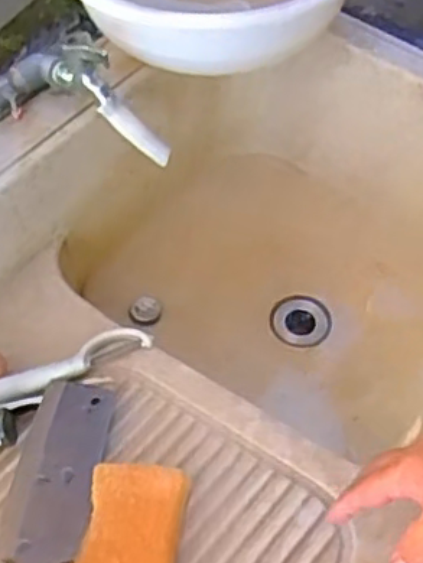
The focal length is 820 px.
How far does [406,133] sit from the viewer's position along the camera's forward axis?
892mm

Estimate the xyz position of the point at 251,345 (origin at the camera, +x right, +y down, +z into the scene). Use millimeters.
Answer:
(44, 71, 909)

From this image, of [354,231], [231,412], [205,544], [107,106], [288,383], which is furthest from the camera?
[354,231]

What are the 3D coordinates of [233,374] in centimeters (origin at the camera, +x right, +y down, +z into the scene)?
(2.3, 9.9, 88.0)

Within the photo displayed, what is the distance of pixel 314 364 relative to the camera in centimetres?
89.6

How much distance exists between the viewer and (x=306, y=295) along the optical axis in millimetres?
945

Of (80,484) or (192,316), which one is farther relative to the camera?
(192,316)

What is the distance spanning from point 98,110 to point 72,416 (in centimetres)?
28.6

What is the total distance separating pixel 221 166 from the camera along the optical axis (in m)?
0.998

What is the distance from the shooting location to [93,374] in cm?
73.4

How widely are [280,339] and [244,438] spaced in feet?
0.855

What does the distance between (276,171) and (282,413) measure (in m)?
0.328

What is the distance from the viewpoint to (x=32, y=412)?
0.719 metres

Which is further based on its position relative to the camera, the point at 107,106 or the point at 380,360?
the point at 380,360

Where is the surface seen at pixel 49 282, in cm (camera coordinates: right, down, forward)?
(-16.6, 0.1, 83.1)

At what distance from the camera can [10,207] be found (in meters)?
0.786

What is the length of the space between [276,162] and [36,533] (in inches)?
22.75

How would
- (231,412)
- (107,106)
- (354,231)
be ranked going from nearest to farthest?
(231,412), (107,106), (354,231)

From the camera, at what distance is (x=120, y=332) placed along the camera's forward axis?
0.762 metres

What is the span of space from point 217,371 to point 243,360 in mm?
34

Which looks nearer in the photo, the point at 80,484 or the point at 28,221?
the point at 80,484

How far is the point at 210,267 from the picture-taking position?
955 millimetres

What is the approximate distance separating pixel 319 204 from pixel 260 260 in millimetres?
109
